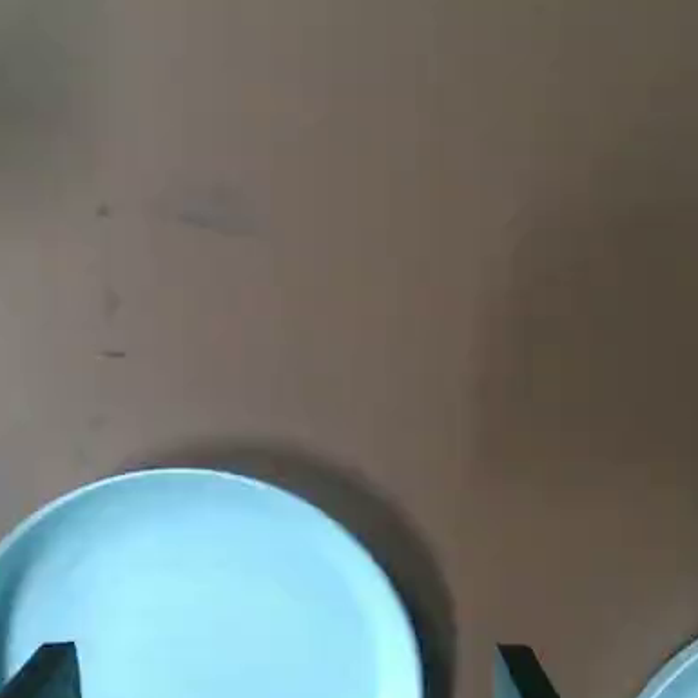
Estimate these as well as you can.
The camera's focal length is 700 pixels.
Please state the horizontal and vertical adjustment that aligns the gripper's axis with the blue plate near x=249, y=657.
0.025 m left, 0.064 m down
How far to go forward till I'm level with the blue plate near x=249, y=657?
0.127 m
